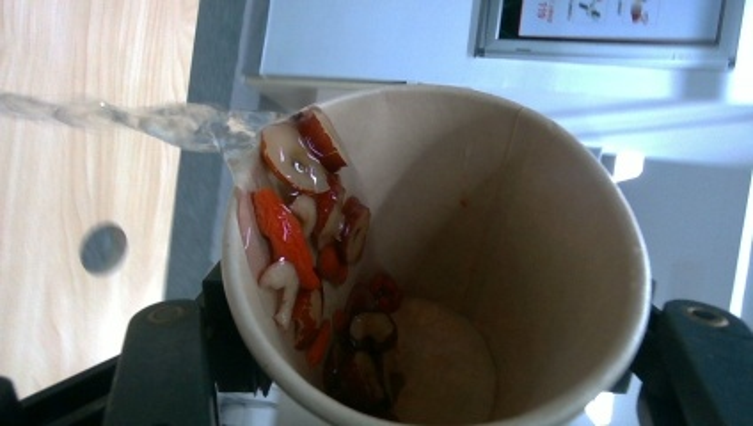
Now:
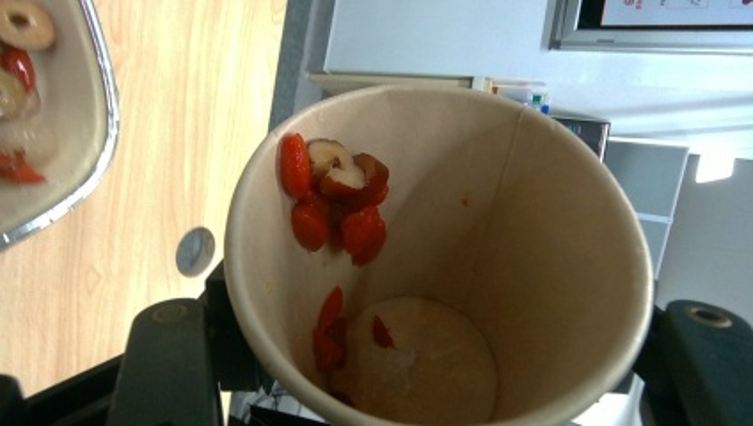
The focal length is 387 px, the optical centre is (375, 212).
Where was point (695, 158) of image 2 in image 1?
[610, 158]
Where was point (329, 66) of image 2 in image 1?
[265, 69]
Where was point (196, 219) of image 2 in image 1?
[103, 215]
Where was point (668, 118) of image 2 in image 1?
[582, 121]
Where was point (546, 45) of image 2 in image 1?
[471, 52]
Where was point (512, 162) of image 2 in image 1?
moved
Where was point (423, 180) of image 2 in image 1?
moved
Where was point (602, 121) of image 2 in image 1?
hidden
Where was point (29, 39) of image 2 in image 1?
out of view
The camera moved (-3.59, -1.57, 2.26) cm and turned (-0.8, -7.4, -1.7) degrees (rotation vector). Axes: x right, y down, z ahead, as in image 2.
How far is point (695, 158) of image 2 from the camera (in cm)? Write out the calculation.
In image 1: (610, 158)
Lens distortion: small
Corrected for the turn = (610, 158) rotated by (0.8, 7.4, 1.7) degrees = (687, 156)
Parallax in x = 687 - 695 = -8 px, too small to triangulate
Depth by eye ~ 196.3 cm
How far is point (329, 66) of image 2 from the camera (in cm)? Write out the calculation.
In image 1: (265, 69)
Lens distortion: small
Corrected for the turn = (265, 69) rotated by (0.8, 7.4, 1.7) degrees = (321, 64)
Parallax in x = 321 - 329 = -8 px, too small to triangulate
Depth by eye ~ 156.9 cm
